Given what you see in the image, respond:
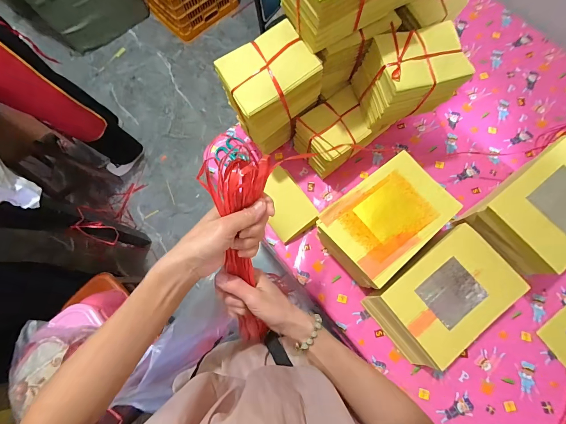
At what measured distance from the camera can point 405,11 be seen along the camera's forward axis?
1.798ft

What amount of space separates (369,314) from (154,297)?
484 millimetres

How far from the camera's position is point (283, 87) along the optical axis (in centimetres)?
50.3

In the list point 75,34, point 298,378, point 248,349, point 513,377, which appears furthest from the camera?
point 75,34

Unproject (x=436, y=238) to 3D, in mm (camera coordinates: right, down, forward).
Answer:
(336, 58, 616)

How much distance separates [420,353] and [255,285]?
1.221 ft

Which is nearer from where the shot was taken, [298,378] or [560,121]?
[298,378]

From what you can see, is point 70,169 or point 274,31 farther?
point 70,169

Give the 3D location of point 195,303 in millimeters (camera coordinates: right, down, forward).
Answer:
(-260, 271, 835)

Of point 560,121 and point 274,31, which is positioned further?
point 560,121

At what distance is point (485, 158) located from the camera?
28.08 inches

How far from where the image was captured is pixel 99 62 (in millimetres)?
1641

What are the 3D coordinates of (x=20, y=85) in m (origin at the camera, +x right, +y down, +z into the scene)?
(-0.810, -0.391, 0.870)

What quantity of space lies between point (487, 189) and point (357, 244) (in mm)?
425

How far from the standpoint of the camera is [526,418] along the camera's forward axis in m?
0.56

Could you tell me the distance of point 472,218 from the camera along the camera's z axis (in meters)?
0.58

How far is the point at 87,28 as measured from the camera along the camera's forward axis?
5.149ft

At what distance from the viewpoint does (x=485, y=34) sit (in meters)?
0.82

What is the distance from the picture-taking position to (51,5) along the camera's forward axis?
4.629 feet

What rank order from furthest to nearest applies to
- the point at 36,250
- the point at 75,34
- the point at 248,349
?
1. the point at 75,34
2. the point at 36,250
3. the point at 248,349

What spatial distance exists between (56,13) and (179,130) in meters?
0.82

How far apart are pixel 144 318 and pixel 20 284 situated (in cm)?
75.3

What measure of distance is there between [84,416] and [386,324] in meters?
0.51
